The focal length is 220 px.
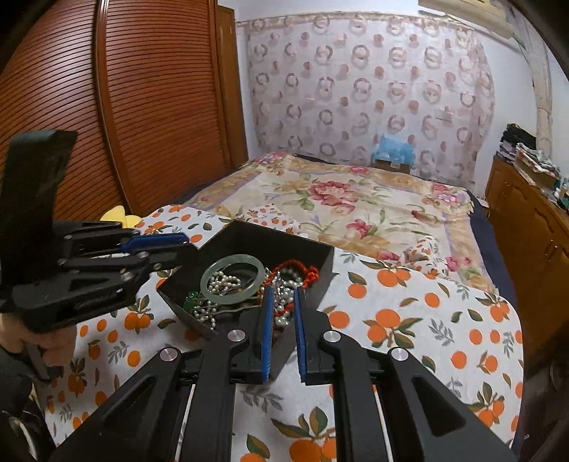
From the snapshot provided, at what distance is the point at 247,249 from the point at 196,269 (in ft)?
0.230

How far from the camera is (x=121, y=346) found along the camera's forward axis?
183 millimetres

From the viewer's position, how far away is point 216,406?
0.046m

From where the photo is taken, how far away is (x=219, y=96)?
1044mm

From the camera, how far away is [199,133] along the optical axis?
103.3 centimetres

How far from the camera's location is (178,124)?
0.887 metres

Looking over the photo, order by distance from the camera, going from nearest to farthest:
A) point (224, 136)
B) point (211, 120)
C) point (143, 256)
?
point (143, 256) < point (211, 120) < point (224, 136)

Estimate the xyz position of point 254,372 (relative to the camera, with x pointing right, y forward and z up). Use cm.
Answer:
(-1.0, 6.5, -4.5)

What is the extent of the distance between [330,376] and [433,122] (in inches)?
79.90

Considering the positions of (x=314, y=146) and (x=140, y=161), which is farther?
(x=314, y=146)

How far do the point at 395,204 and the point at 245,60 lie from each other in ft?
6.527

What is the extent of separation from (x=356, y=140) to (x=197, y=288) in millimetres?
1948

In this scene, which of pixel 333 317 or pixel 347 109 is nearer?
pixel 333 317

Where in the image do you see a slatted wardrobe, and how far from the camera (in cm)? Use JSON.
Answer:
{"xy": [142, 107], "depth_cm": 67.0}

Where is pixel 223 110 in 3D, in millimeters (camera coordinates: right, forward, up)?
(-357, 1119, 776)

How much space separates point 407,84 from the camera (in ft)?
4.073

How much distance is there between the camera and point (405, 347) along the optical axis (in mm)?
170

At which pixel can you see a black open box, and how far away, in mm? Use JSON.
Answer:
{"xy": [320, 254], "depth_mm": 218}

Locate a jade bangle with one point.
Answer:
(233, 279)

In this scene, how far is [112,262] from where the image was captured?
0.101m
